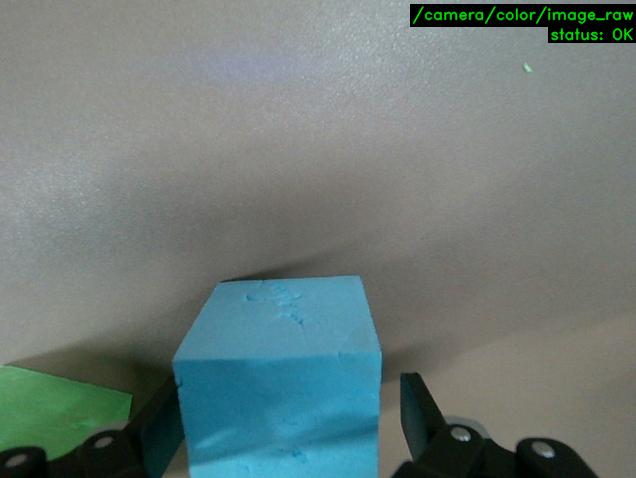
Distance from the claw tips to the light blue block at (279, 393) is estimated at five centimetres.
